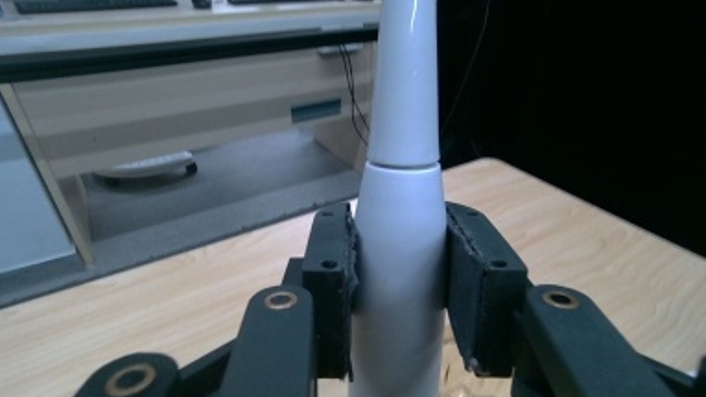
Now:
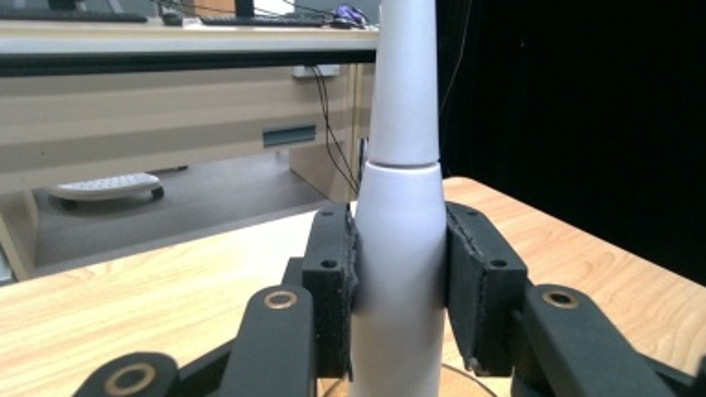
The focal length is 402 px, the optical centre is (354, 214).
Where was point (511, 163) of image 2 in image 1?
[533, 131]
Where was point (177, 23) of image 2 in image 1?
[207, 5]
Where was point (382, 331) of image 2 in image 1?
moved
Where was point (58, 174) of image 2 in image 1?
[108, 157]
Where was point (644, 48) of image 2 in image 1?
[671, 16]
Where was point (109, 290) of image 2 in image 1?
[210, 272]
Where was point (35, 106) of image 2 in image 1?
[85, 95]
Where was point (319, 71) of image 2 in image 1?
[344, 46]
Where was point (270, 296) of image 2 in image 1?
on the gripper
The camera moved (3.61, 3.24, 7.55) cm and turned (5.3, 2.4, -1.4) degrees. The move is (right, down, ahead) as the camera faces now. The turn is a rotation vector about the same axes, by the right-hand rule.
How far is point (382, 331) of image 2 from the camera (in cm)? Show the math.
Match in image 1: it moved, so can't triangulate
Depth ≈ 9.6 cm
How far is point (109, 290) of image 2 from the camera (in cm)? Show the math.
Match in image 1: (210, 272)
Lens distortion: small
With the camera's turn undone = (210, 272) rotated by (-5.3, -2.4, 1.4) degrees = (186, 308)
Shift in x = 186 - 109 = 77 px
Pixels from centre = 186 - 354 = -168 px
Depth = (focal length * move right - pixels from centre * move ahead) / shift = (402 * 3.61 - (-168) * 7.55) / 77 = (1451.22 - (-1268.4)) / 77 = 2719.62 / 77 = 35.3 cm
